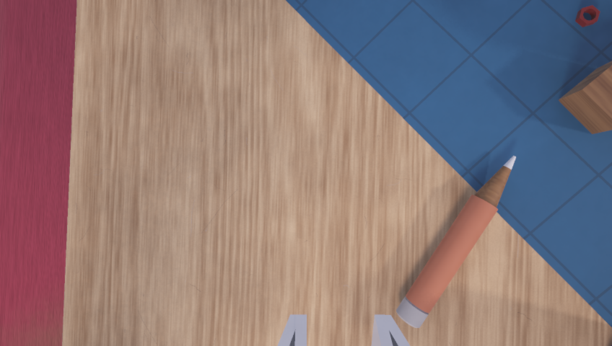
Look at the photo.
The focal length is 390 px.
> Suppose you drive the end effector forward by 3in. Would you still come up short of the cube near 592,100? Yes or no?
yes
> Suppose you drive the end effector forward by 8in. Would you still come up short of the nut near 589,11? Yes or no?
no
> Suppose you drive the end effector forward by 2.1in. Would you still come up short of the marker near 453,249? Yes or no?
yes
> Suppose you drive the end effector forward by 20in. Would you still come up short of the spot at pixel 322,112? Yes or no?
no
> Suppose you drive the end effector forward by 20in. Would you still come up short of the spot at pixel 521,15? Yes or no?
no
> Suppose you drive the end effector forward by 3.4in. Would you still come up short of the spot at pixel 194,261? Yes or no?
yes
